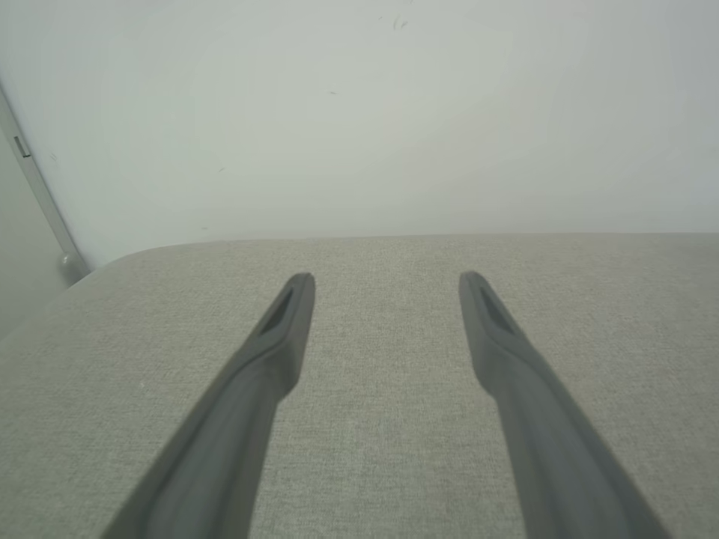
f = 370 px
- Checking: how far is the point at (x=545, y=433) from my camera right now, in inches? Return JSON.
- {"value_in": 2.3}
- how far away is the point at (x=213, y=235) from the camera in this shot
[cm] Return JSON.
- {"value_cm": 74.4}
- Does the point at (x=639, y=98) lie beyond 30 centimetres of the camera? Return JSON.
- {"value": true}
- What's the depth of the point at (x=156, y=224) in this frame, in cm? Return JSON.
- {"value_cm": 74.7}
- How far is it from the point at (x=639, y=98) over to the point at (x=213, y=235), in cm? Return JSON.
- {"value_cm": 78.9}
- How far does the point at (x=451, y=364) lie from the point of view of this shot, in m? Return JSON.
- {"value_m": 0.267}
